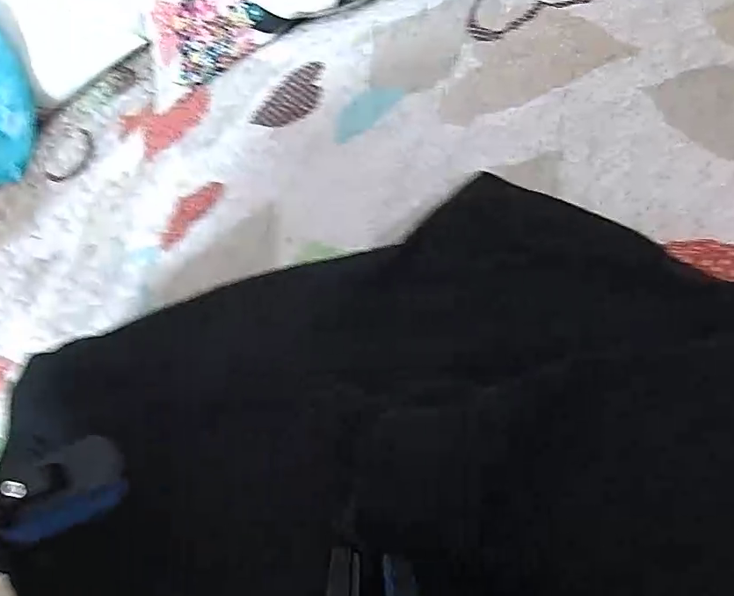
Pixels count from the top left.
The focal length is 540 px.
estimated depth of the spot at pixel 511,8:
13.1in
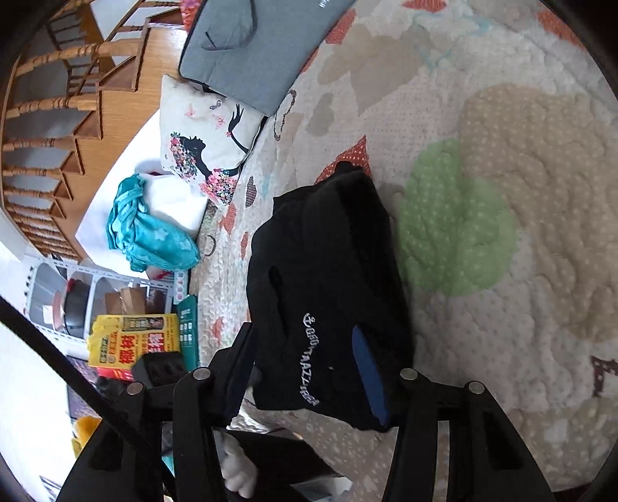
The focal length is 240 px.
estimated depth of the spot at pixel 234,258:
22.6in
